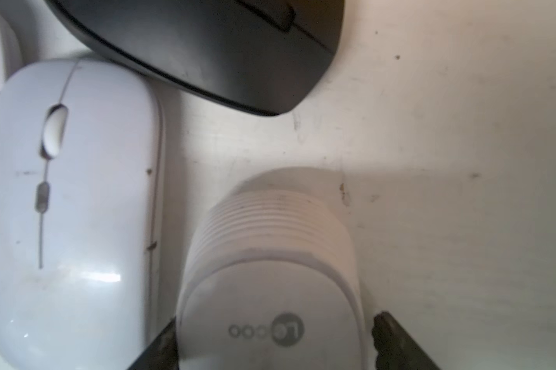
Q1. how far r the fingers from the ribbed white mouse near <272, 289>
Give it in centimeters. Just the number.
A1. 3.3

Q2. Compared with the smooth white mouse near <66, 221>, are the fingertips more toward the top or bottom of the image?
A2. bottom

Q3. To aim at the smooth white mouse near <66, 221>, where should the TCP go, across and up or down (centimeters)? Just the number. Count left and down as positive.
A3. [+6.5, -4.3]

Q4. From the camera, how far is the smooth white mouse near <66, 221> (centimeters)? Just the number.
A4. 7.7

